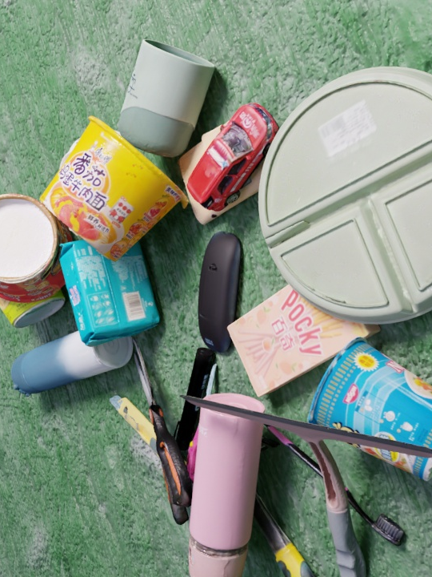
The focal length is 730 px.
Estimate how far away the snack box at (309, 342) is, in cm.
73.8
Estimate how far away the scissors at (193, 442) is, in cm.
82.4
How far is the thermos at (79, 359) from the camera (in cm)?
98.8
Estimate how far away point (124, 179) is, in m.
0.756
